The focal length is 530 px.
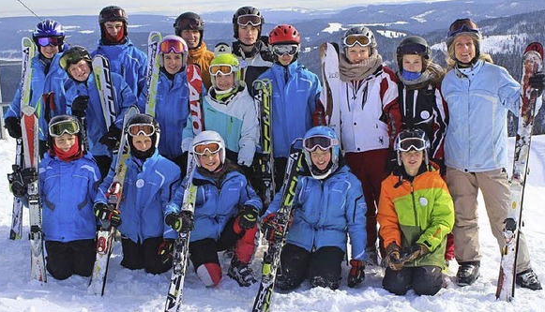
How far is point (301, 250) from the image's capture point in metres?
4.63

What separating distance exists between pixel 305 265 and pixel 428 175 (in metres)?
1.31

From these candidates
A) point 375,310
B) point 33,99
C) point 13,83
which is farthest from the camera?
point 13,83

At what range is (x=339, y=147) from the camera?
4588 mm

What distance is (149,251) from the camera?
15.7 ft

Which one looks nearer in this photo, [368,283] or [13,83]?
[368,283]

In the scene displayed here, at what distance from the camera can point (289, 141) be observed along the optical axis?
512cm

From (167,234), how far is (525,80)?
3.25 metres

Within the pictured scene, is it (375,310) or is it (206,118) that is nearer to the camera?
(375,310)

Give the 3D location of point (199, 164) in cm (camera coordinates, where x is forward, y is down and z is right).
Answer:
(472, 8, -65)

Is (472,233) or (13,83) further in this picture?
(13,83)

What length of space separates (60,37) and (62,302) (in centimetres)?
298

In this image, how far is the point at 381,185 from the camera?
4.66 metres

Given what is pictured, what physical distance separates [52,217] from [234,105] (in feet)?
6.26

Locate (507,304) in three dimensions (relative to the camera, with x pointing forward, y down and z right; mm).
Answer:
(4064, 1163, 1836)

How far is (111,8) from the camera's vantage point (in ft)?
18.1

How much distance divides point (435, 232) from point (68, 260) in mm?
3187

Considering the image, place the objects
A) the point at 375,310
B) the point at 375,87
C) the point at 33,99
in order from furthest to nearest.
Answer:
the point at 33,99 > the point at 375,87 > the point at 375,310

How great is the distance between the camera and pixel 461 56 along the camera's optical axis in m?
4.53

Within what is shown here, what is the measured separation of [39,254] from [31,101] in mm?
1827

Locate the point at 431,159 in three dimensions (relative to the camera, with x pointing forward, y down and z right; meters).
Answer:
(4.76, 0.03, 1.45)

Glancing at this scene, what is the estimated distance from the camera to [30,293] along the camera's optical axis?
14.1 ft

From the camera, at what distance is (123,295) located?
4348 millimetres
